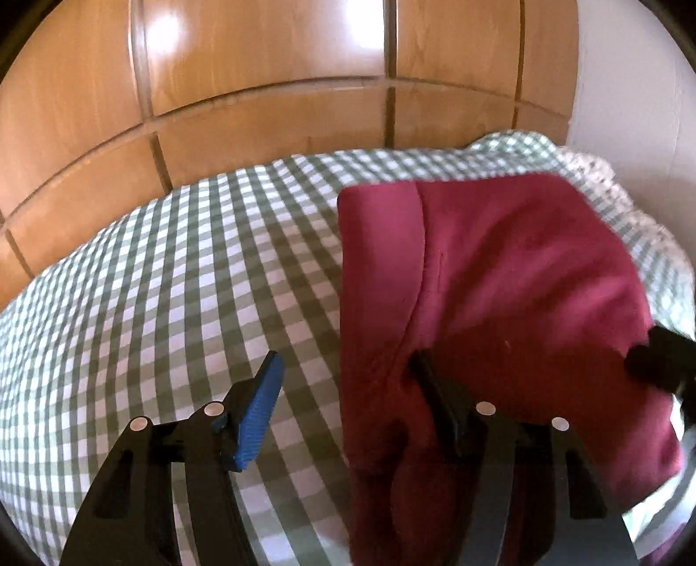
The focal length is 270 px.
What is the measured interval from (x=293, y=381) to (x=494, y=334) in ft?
0.363

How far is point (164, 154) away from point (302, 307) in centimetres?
33.9

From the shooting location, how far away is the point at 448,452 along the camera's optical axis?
6.5cm

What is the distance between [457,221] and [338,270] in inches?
4.05

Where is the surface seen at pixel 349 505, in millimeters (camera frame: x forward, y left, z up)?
(98, -1, -106)

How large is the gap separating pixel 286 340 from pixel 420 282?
9.5 cm

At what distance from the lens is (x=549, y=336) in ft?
0.332

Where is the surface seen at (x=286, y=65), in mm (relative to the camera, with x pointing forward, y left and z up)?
(296, 91, 319)

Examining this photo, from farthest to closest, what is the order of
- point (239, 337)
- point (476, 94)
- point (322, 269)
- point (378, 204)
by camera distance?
1. point (476, 94)
2. point (322, 269)
3. point (239, 337)
4. point (378, 204)

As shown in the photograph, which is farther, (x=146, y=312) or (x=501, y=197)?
(x=146, y=312)

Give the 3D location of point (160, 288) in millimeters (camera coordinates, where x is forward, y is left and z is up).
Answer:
(206, 172, -4)

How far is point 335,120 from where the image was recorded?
0.389 m

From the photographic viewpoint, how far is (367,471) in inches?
3.14

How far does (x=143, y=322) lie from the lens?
17.9 cm

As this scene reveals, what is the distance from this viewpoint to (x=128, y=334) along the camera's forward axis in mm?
170

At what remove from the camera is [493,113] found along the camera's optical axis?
1.567 ft

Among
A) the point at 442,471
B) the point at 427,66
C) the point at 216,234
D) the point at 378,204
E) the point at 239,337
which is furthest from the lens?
the point at 427,66

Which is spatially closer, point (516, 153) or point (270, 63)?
point (270, 63)

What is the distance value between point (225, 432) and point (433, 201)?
0.512ft

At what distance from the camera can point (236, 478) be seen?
0.345 feet

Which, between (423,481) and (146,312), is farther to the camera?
(146,312)

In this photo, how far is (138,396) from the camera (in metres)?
0.132

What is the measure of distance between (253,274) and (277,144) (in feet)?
0.881
